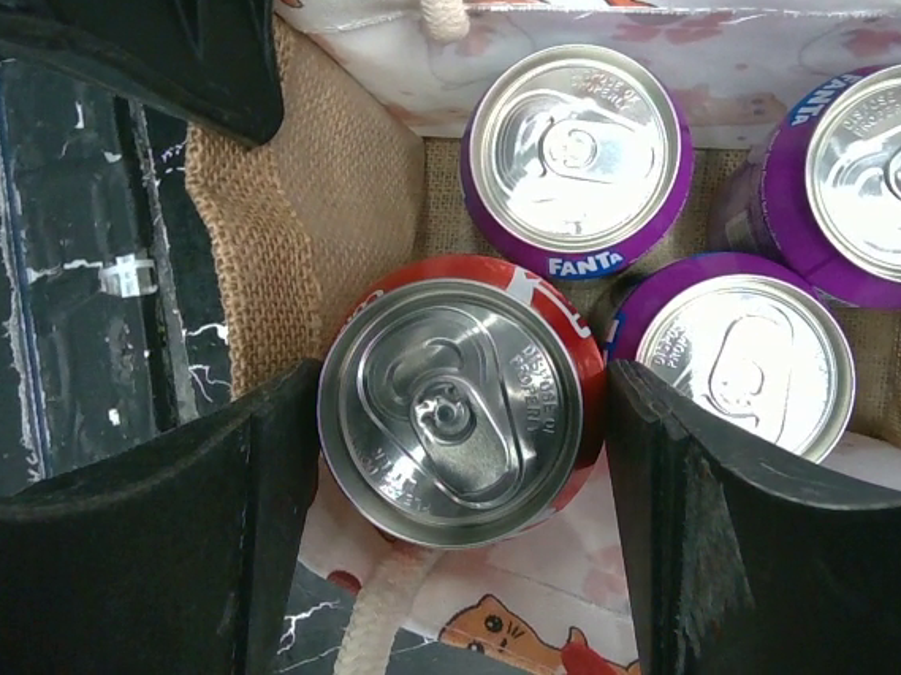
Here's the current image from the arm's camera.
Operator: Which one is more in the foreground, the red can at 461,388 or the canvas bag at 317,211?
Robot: The red can
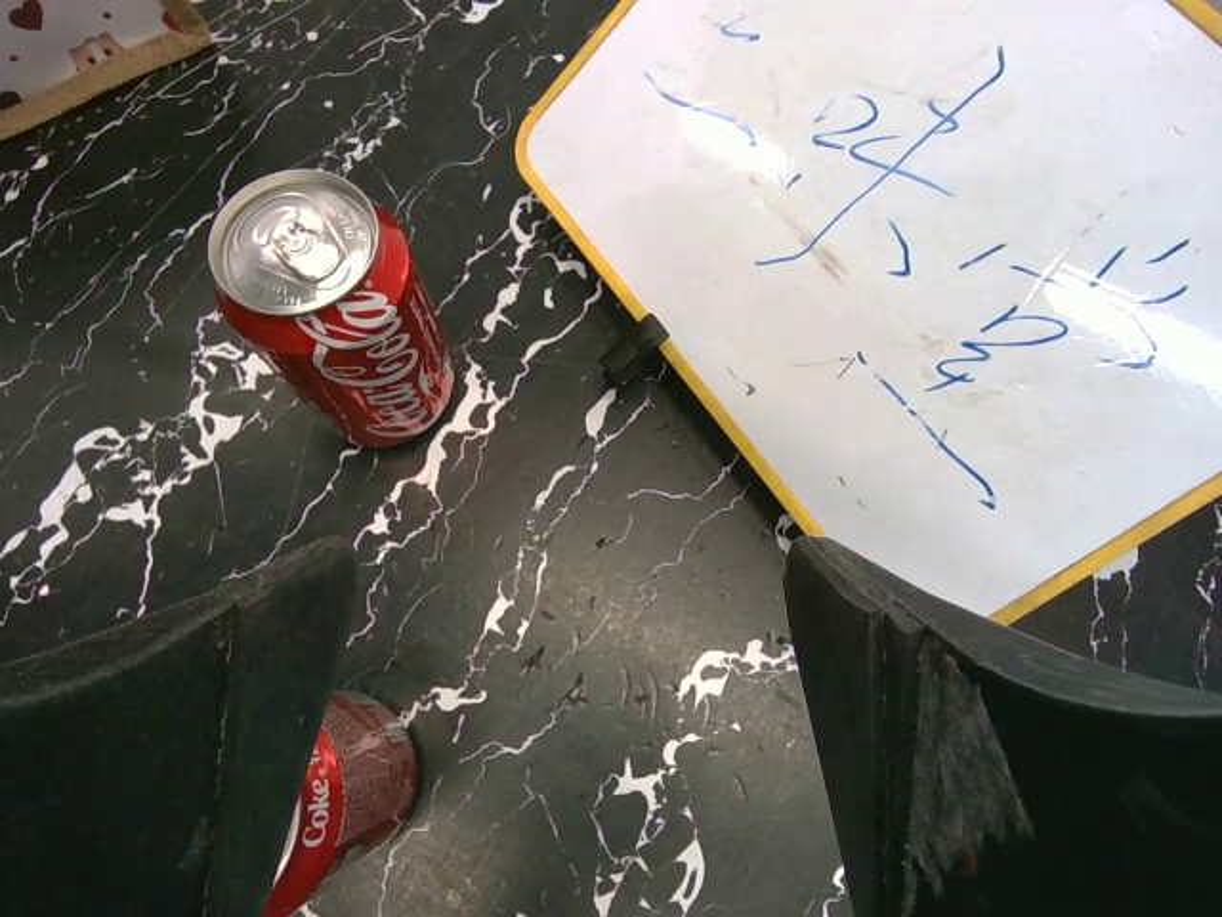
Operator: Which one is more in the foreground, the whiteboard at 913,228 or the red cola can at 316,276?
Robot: The red cola can
